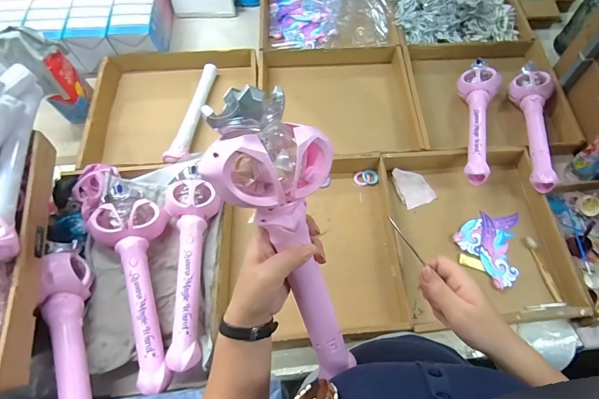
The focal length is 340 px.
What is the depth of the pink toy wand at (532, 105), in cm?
81.0
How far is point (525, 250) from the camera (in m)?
0.696
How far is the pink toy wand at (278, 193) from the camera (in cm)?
35.5
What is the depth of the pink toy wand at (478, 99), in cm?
81.9
